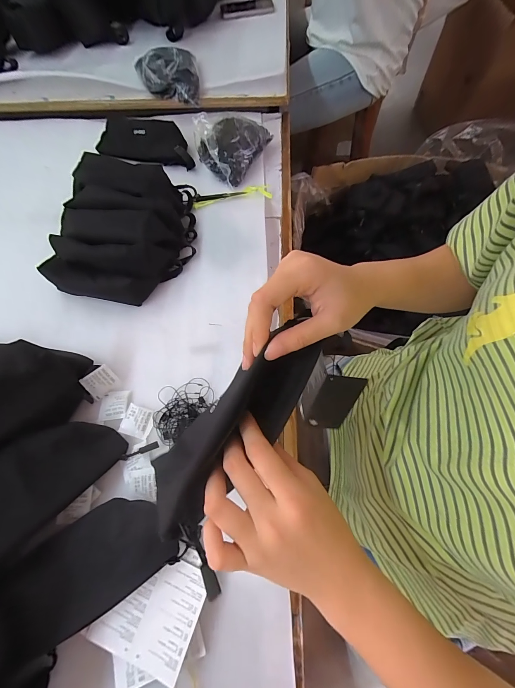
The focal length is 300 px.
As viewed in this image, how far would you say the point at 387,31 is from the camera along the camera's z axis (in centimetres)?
77.1

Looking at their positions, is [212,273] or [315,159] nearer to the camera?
[212,273]

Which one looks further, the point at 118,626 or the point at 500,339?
the point at 118,626

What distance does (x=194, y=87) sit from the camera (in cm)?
64.1

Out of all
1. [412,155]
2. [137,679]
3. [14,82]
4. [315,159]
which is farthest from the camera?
[315,159]

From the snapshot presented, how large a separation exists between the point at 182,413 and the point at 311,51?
1.116 meters

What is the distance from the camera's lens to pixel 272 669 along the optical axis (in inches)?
11.62

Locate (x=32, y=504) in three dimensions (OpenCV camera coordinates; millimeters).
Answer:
(-251, 178, 332)

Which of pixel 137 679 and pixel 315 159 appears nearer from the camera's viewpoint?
pixel 137 679

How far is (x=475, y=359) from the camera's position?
23.9cm

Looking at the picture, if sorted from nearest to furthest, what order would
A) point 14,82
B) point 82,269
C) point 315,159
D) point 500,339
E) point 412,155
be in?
point 500,339, point 82,269, point 14,82, point 412,155, point 315,159

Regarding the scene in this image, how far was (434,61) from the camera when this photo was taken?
170.1cm

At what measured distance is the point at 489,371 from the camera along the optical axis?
8.87 inches

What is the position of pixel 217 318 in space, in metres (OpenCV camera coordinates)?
(-0.063, -0.040, 0.465)

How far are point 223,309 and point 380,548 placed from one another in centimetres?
36.1

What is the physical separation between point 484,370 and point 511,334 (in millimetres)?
34

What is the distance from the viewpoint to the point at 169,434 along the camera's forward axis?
1.285ft

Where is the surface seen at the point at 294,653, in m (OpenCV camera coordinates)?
(0.037, 0.314, 0.304)

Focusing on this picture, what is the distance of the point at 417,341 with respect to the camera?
1.243ft

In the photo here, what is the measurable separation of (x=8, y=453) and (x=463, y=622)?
1.661 feet

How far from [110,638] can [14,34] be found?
122.7cm

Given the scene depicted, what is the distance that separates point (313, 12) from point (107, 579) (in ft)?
4.635

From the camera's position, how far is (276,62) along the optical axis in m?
1.048
